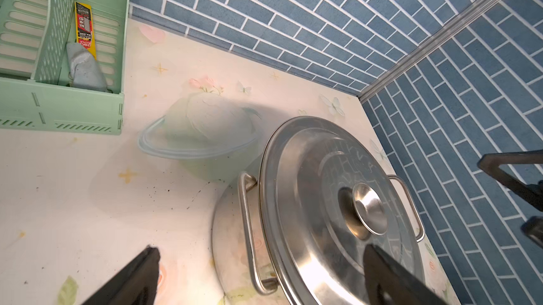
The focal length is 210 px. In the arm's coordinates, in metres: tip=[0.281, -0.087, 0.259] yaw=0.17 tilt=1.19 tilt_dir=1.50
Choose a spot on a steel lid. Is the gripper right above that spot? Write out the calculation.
Steel lid: pixel (319, 170)
Spot straight below the gripper: (155, 284)
Offset right in the picture: about 0.115 m
Offset up in the picture: about 0.094 m
Picture right, in the arm's axes = (cos(yaw), sin(yaw)) = (cos(0.17), sin(0.17)) = (0.986, 0.169)
Picture up, in the arm's axes = (-sin(yaw), cos(yaw)) = (-0.169, 0.986)
Move = offset right * picture right + offset up * picture up = 0.115 * (0.986, 0.169) + 0.094 * (-0.169, 0.986) = (0.098, 0.112) m
Target = tip + move = (0.281, -0.087) + (0.098, 0.112) = (0.379, 0.025) m
Distance to move = sqrt(0.098^2 + 0.112^2) = 0.149 m
Lined up (within 0.02 m)? 0.149 >= 0.02, so no
